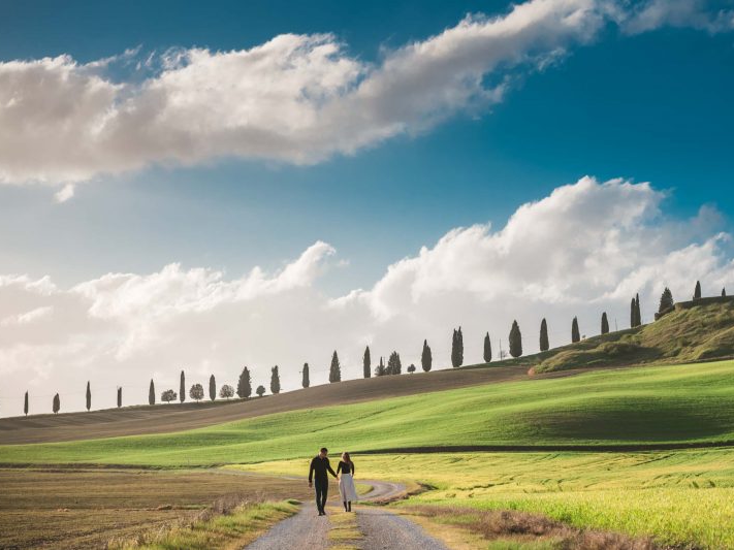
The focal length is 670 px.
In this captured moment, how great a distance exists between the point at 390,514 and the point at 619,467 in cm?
3448

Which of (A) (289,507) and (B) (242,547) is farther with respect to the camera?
(A) (289,507)

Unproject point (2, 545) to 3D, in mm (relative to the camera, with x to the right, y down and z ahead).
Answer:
(-12114, 8998, 22115)

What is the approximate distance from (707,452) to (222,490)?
44330 millimetres

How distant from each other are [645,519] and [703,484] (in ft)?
79.5

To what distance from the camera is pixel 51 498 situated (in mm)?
39942

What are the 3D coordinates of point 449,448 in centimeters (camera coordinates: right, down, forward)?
(950, 2000, 7747)

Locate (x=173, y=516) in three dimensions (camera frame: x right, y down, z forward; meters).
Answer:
(-8.81, 11.03, 30.48)

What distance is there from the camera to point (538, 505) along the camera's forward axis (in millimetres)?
25575

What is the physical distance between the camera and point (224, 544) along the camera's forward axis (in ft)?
66.2

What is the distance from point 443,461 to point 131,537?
50.9 meters

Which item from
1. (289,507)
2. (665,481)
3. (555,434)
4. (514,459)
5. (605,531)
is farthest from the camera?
(555,434)

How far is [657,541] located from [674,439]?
64407 mm

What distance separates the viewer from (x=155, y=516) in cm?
3055

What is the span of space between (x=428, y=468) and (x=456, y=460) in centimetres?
499

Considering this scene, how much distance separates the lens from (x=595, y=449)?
71.5 meters

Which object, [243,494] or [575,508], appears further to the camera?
[243,494]

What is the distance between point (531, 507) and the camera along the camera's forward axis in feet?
83.1

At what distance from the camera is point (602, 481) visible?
47.4 m

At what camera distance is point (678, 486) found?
123 feet

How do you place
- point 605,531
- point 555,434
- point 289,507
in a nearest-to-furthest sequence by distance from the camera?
point 605,531 → point 289,507 → point 555,434

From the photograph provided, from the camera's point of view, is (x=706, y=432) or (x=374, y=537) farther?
(x=706, y=432)

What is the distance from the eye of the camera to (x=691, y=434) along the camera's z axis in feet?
243
